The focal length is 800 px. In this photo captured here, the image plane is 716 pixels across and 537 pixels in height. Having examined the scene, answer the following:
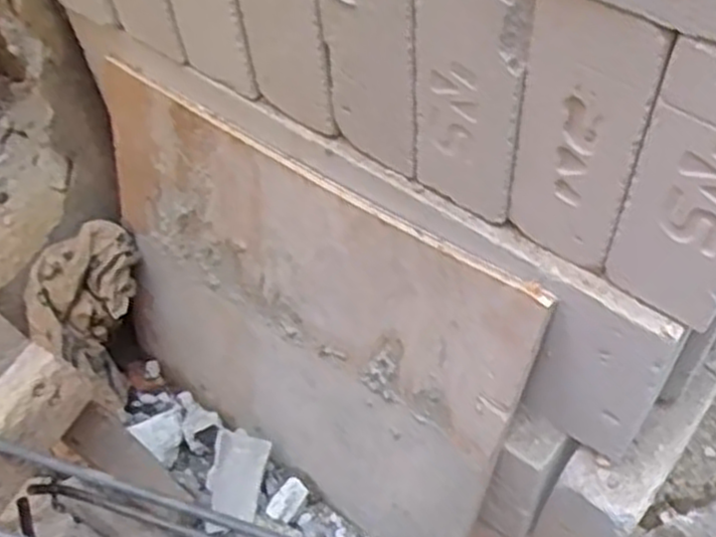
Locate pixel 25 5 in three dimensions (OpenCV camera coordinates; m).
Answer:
(-0.281, -0.223, 0.706)

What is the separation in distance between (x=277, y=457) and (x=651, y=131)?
0.596 m

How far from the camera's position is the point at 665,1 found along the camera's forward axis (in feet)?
1.146

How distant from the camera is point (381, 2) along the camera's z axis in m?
0.465

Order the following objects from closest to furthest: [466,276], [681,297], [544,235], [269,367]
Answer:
1. [681,297]
2. [544,235]
3. [466,276]
4. [269,367]

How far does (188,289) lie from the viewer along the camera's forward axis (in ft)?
2.745

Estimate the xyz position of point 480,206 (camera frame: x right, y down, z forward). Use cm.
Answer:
(8.4, -4.3, 54.4)

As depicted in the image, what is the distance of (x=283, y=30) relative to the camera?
0.545m

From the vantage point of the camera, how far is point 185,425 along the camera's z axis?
90.3cm

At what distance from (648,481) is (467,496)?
0.519ft

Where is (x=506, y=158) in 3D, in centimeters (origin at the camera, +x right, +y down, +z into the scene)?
(9.3, -6.9, 49.4)

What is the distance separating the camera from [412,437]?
72.1cm

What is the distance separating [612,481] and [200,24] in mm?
490

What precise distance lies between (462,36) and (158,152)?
0.383m

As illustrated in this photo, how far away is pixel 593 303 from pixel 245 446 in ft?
1.484

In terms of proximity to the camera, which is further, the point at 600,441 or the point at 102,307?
the point at 102,307

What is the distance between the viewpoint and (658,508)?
2.742 feet

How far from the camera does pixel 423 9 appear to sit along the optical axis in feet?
1.485

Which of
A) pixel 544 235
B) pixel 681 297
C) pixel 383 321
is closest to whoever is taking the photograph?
pixel 681 297

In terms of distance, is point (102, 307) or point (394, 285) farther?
point (102, 307)

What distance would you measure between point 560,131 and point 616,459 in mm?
310

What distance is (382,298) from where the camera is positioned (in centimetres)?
63.9

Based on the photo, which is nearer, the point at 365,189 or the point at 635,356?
the point at 635,356
